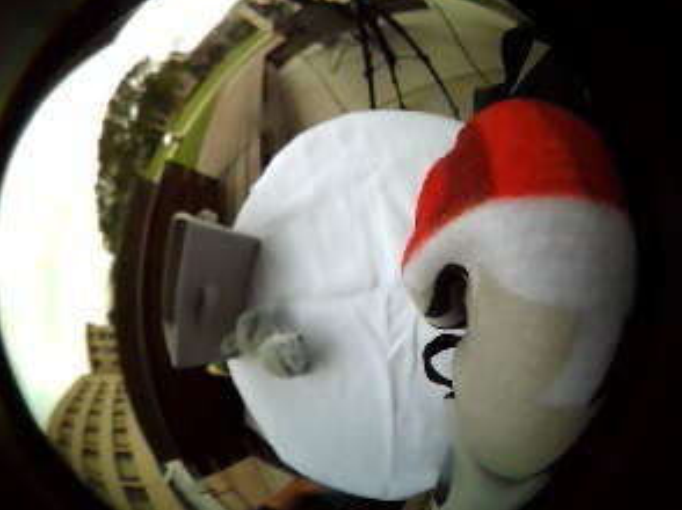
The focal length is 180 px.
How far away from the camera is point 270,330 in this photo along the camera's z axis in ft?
0.898

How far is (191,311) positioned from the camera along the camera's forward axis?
0.237 m

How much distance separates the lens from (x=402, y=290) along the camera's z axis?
219mm

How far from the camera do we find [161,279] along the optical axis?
0.702 m

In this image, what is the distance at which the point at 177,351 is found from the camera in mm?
222

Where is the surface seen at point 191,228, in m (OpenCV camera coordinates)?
(-0.232, -0.039, 0.216)

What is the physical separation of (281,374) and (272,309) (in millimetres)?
110

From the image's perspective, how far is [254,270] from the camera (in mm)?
320

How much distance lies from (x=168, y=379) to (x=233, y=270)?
3.510 ft

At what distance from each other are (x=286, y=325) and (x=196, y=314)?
0.169m

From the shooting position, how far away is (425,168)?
0.738ft

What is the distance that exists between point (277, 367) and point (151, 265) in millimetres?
1077

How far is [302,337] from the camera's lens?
26.3 centimetres

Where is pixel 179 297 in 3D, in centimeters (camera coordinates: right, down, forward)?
(-26.0, 8.1, 21.7)

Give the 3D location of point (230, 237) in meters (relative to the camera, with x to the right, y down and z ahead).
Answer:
(-0.197, -0.030, 0.283)

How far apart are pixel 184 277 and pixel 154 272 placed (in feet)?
3.040

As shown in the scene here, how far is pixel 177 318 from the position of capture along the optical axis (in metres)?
0.219

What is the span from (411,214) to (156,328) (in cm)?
125.6
